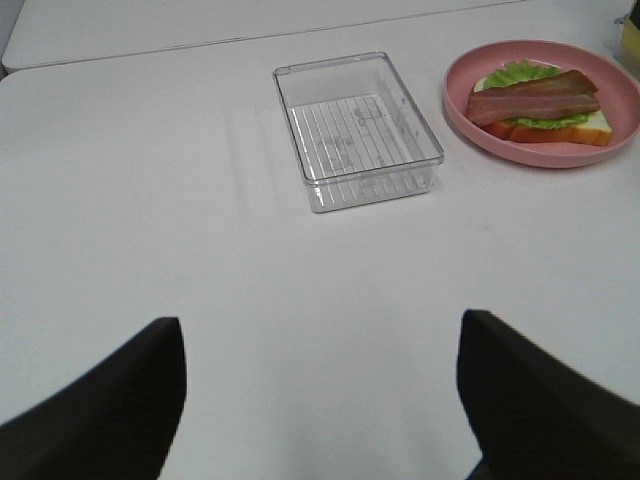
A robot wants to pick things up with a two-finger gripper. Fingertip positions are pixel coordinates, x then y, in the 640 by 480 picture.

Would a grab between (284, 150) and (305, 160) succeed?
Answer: No

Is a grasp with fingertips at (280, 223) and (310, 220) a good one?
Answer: No

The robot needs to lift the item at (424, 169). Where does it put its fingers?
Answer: [[382, 122], [424, 111]]

